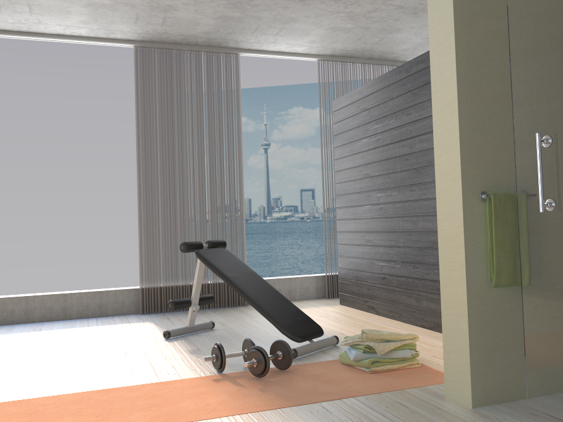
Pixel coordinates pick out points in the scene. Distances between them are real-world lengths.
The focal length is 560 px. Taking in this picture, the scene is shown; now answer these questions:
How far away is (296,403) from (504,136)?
1.61 meters

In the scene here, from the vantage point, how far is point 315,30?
5.51 meters

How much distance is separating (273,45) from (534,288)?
4.42m

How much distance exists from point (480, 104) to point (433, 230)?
70.4 inches

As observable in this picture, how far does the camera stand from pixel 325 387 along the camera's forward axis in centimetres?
292

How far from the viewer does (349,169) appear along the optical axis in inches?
218

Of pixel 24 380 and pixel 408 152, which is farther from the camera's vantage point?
pixel 408 152

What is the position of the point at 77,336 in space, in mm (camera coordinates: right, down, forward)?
(-1674, 1025, 4616)

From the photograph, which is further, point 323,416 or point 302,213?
point 302,213

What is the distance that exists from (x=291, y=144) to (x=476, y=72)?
33256mm

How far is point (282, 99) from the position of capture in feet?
117

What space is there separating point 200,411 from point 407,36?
453 cm

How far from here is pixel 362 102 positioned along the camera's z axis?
17.2 ft

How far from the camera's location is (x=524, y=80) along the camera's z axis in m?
2.19

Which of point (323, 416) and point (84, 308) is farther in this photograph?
point (84, 308)

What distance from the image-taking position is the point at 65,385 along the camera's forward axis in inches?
124

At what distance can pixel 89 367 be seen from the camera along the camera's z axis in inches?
139

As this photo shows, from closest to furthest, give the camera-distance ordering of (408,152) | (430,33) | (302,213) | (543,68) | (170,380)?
(543,68) < (430,33) < (170,380) < (408,152) < (302,213)

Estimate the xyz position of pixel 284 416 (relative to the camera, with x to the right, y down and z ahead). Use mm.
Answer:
(11, 916, 2502)

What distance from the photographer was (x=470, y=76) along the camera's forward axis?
8.45ft

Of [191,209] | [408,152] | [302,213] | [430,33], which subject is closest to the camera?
[430,33]

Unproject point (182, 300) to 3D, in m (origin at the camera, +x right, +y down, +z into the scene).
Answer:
(-0.78, 0.70, 4.40)

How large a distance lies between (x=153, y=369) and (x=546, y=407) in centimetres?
222
